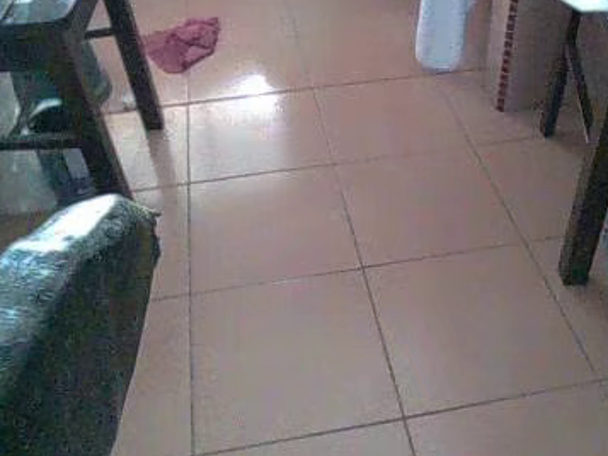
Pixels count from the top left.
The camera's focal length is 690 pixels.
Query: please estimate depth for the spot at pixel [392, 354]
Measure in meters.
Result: I'd say 0.966 meters.
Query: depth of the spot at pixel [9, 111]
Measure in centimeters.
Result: Maybe 114.7 centimeters.
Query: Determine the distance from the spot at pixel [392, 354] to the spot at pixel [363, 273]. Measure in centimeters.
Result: I'd say 15.5 centimeters.
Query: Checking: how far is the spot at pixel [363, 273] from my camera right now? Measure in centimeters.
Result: Around 107.4 centimeters.
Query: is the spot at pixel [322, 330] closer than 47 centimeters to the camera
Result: no
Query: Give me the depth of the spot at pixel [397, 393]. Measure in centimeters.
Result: The camera is 92.4 centimeters from the spot at pixel [397, 393].
